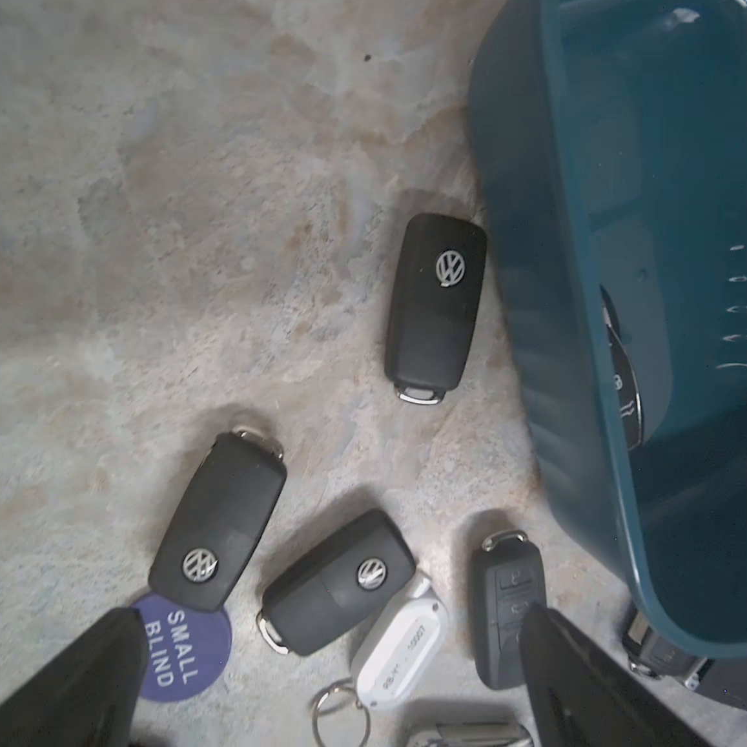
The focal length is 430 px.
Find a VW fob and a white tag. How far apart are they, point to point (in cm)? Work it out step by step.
VW fob: at (336, 580), depth ≈ 17.3 cm
White tag: at (401, 642), depth ≈ 18.7 cm
Difference across the image ≈ 4.2 cm
Depth difference = 18.7 − 17.3 = 1.4 cm
Total distance = √(difference across the image² + depth difference²) = √(4.2² + 1.4²) = 4.4 cm
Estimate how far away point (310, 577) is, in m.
0.173
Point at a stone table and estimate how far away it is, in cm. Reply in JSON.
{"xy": [3, 241], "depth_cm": 14.8}
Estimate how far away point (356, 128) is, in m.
0.166
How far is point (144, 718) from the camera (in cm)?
18.1
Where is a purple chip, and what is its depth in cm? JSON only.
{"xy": [183, 642], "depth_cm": 17.7}
